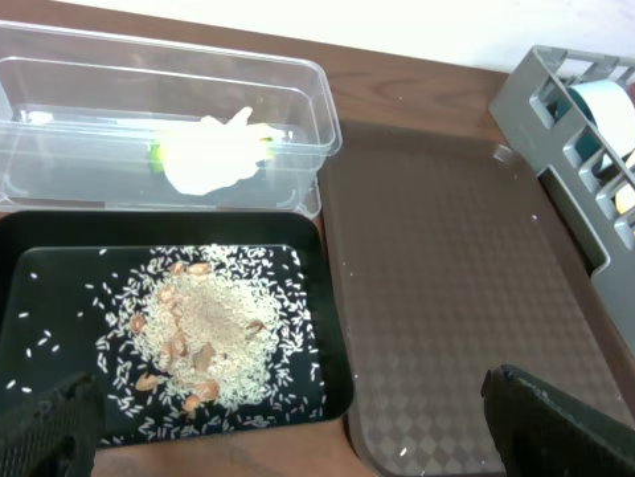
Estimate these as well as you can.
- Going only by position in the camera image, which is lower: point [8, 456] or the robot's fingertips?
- Point [8, 456].
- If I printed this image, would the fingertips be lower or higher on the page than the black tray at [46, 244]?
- Lower.
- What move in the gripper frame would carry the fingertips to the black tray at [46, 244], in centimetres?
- Left 21.1 centimeters, down 9.5 centimeters and forward 26.0 centimeters.
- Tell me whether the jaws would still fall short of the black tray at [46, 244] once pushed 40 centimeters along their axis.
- No.
